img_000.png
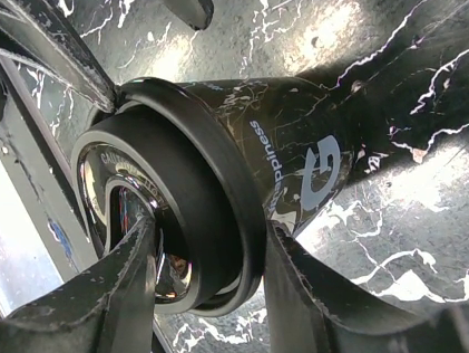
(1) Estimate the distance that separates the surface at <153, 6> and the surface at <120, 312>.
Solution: 236 mm
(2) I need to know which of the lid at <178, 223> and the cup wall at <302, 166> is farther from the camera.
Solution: the cup wall
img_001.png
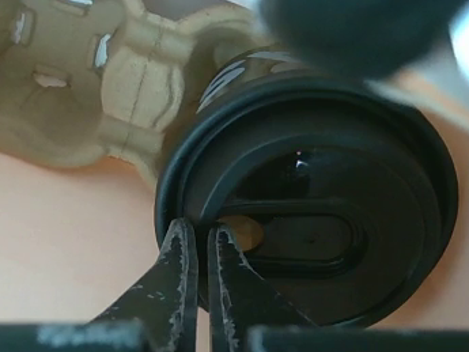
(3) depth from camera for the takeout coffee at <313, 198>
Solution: 149 mm
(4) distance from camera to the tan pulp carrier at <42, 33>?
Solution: 278 mm
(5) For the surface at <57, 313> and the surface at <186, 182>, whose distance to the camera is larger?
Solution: the surface at <57, 313>
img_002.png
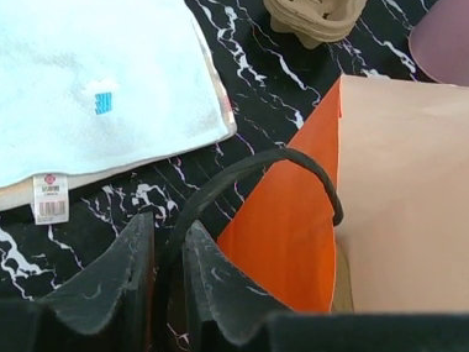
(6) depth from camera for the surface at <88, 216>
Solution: 435 mm
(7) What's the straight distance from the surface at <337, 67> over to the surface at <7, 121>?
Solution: 376 mm
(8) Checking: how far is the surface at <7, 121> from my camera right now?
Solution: 414 mm
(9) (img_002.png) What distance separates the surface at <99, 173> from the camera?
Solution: 436 mm
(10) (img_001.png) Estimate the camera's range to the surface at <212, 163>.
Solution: 144 mm
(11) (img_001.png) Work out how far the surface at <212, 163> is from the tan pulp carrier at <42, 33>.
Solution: 181 mm
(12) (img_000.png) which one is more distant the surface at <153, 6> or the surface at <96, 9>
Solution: the surface at <96, 9>
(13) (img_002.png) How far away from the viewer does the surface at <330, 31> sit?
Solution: 526 mm
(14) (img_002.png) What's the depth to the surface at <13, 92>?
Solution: 425 mm
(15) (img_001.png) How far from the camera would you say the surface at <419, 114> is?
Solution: 148 mm
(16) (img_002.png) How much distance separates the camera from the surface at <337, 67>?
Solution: 584 mm
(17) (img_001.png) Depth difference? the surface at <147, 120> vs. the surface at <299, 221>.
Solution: 107 mm
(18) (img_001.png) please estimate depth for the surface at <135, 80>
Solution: 253 mm
